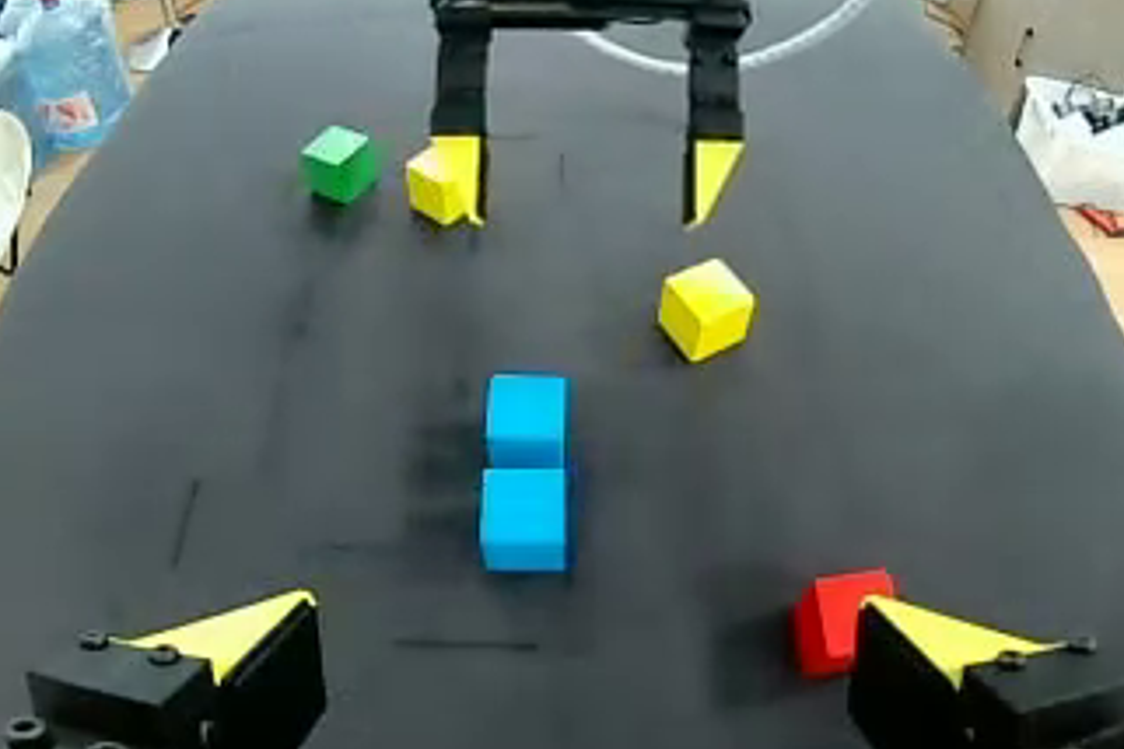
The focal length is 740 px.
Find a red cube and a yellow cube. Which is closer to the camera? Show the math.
Red cube: pixel (824, 621), depth ≈ 23.3 cm
Yellow cube: pixel (702, 302), depth ≈ 32.2 cm
Comparison: 23.3 < 32.2
Closer to the camera: red cube
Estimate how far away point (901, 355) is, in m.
0.347
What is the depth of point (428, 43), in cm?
52.0
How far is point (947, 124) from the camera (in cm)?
48.1
